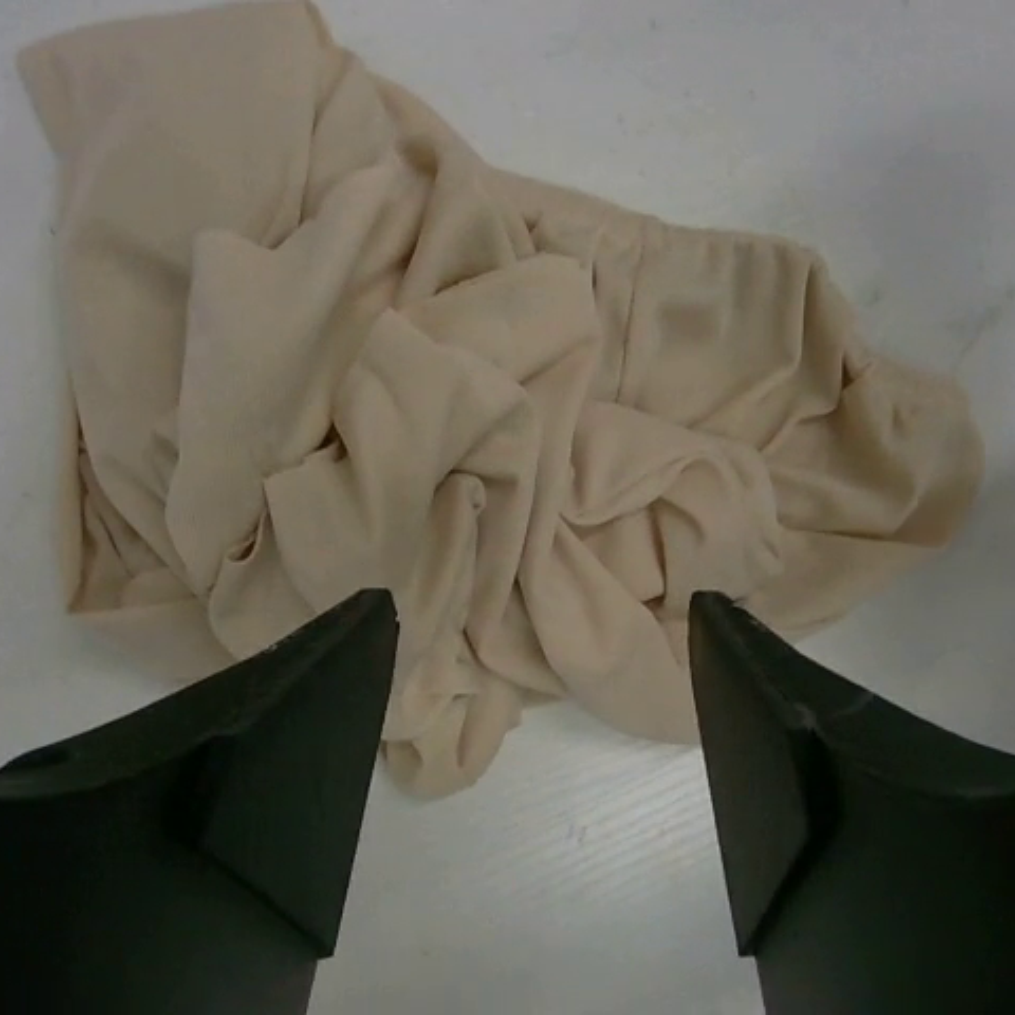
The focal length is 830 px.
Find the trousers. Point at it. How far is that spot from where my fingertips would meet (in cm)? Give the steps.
Where the fingertips would meet: at (552, 609), depth ~ 14.9 cm
Trousers: at (476, 423), depth ~ 24.1 cm
Ahead = object depth - fingertip depth = 24.1 - 14.9 = 9.2 cm
Right of the fingertips ~ -2.6 cm
Down from the fingertips ~ -4.4 cm
Distance = sqrt(ahead**2 + right**2 + down**2) = sqrt(9.2**2 + (-2.6)**2 + (-4.4)**2) = 10.5 cm
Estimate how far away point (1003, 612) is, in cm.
34.9
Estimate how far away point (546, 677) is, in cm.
28.2
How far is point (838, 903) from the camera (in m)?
0.070
